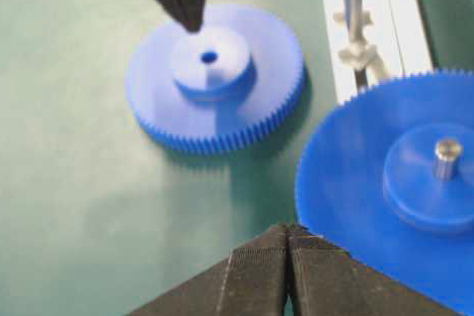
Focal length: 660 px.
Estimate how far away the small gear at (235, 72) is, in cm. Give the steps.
Actual span ~ 11.6 cm
Opposite edges: (135, 114), (298, 46)
Apparent span = sqrt((298 - 135)**2 + (114 - 46)**2) = 177 px
Distance = focal length * actual span / apparent span = 660 * 11.6 / 177 = 43.3 cm
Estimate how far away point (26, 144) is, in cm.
44.1
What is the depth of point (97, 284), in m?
0.383
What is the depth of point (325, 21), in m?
0.461
